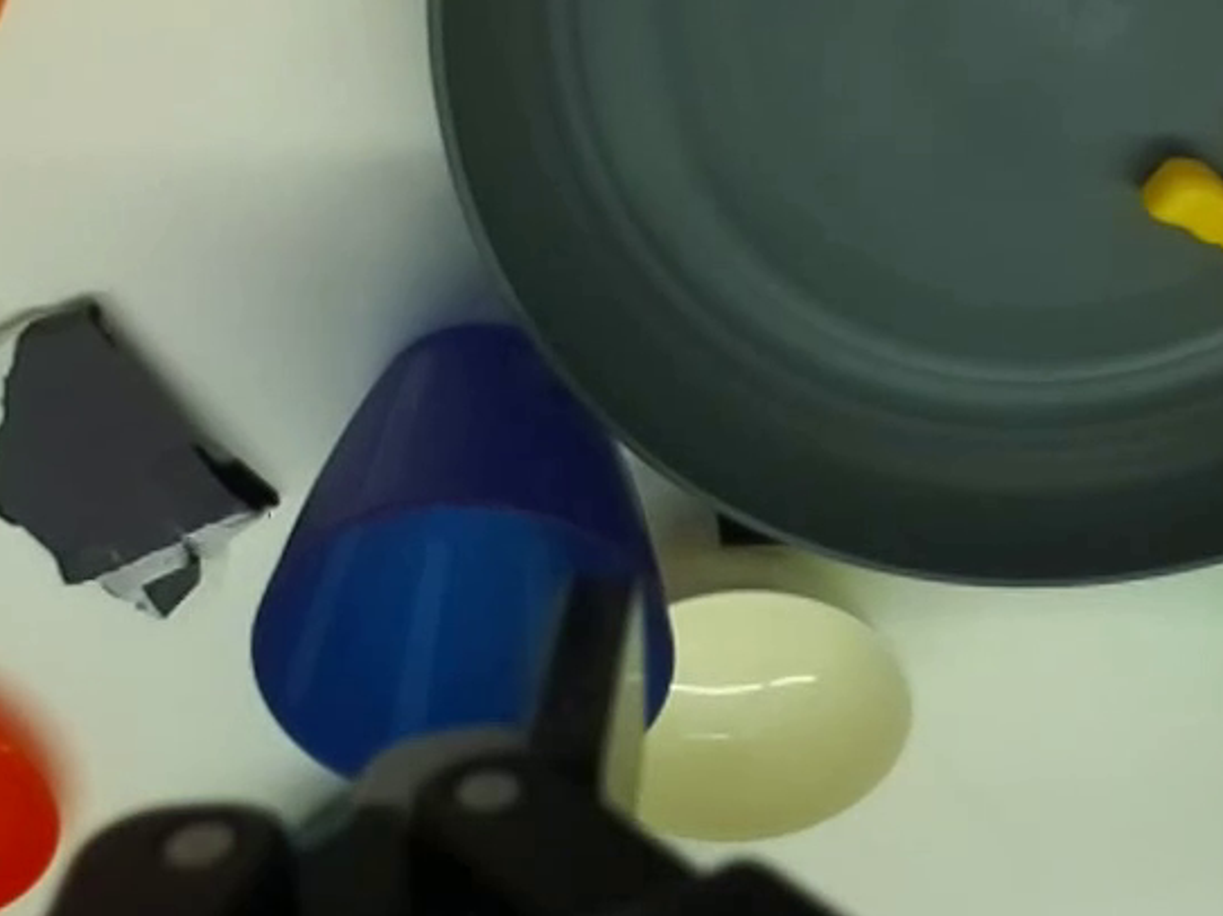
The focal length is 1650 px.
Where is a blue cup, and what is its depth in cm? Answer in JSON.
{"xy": [375, 601], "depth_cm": 32.0}
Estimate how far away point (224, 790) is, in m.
0.432
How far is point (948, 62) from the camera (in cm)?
32.6
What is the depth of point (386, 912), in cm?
11.1
